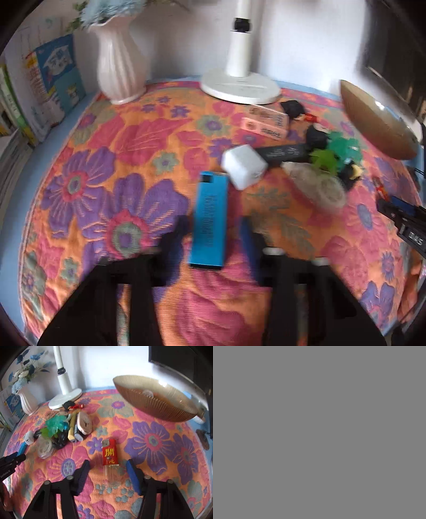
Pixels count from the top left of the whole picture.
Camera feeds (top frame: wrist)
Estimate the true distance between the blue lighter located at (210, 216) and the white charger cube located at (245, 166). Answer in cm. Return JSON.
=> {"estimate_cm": 4.8}
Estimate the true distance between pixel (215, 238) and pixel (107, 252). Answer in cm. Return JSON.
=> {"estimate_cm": 8.7}
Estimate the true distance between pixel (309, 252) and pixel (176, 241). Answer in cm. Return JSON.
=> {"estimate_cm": 10.7}
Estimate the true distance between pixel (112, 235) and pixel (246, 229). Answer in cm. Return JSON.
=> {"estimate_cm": 10.4}
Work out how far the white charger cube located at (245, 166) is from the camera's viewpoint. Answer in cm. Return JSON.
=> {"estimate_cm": 12.9}
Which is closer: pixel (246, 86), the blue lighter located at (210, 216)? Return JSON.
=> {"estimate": "blue lighter located at (210, 216)"}
